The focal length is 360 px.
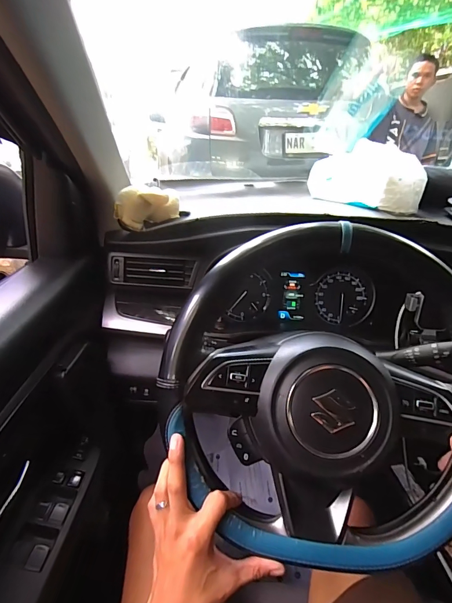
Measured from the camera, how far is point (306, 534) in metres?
0.377

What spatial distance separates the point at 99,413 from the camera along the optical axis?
0.553 meters

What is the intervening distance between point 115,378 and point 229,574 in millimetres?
329

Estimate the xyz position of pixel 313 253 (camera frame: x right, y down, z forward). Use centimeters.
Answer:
(16.1, -8.9, 66.6)

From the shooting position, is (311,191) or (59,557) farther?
(311,191)

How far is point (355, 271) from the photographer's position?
2.181 ft

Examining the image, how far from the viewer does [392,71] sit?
212.1 cm

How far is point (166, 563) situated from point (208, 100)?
2.713m

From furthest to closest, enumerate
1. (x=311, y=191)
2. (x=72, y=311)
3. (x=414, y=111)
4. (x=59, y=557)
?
(x=414, y=111) > (x=311, y=191) > (x=72, y=311) > (x=59, y=557)

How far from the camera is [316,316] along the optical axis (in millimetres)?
674

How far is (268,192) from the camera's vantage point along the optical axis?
2.681 feet

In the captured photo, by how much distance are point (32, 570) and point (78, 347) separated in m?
0.258

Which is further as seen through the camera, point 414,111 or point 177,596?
point 414,111

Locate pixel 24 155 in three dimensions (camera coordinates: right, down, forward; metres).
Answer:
(-0.265, -0.192, 0.476)

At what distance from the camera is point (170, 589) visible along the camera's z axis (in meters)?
0.337

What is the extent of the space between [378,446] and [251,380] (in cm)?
14.7

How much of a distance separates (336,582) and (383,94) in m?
2.507

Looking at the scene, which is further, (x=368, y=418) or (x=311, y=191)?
(x=311, y=191)

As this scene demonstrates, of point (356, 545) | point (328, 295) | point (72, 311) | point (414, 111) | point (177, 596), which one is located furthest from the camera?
point (414, 111)

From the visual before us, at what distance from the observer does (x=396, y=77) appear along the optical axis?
2114mm

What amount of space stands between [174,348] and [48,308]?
217mm

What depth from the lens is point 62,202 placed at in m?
0.523

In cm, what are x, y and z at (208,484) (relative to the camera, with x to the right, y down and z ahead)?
(-1.8, 19.0, 37.7)
